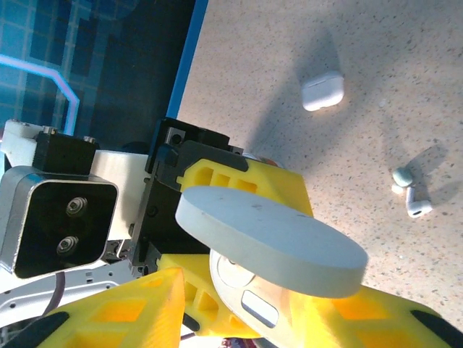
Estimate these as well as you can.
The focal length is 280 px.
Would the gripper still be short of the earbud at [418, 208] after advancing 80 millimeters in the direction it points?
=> yes
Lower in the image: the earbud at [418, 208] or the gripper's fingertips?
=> The gripper's fingertips are lower in the image.
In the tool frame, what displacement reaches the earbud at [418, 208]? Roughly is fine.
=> Go 19 centimeters to the right, 8 centimeters down and 17 centimeters forward.
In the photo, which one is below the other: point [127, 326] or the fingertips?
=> Point [127, 326] appears below the fingertips in the photo.
